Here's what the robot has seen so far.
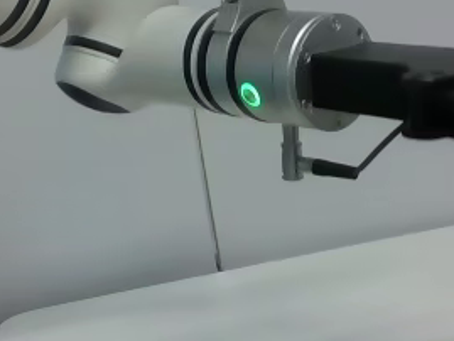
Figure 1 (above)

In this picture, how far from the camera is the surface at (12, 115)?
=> 33.0 inches
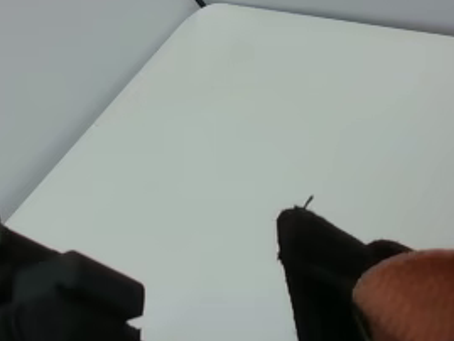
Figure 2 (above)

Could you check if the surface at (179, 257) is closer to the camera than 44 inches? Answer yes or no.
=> Yes
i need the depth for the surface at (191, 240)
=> 23.4 inches
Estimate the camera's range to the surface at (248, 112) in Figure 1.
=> 20.6 inches
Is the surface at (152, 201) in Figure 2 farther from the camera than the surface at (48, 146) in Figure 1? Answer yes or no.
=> No
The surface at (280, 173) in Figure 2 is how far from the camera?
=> 23.3 inches
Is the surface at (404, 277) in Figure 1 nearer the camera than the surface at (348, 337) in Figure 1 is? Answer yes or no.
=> No
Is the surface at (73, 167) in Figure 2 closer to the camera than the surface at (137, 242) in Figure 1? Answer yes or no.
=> Yes
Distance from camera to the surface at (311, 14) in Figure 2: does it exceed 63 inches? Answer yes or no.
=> No
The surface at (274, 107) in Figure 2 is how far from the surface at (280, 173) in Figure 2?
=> 2.5 inches
